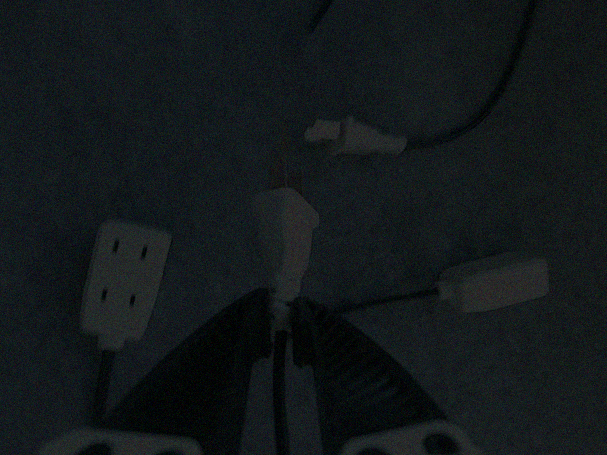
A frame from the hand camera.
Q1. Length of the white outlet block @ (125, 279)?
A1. 6.0 centimetres

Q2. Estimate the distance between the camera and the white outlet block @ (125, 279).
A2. 18.6 centimetres

